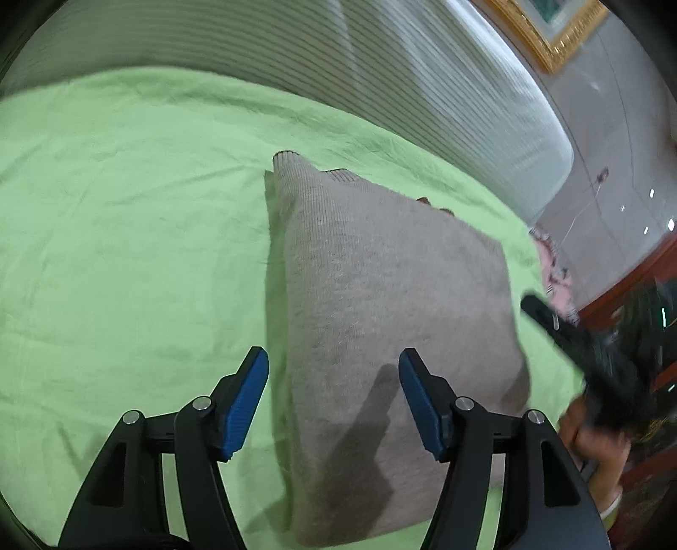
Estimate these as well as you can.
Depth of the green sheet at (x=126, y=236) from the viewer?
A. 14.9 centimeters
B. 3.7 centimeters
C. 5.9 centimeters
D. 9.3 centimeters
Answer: A
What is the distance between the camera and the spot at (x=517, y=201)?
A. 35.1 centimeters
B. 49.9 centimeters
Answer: B
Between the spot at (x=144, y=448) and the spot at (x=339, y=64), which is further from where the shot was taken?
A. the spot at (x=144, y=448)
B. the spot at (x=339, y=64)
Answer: B
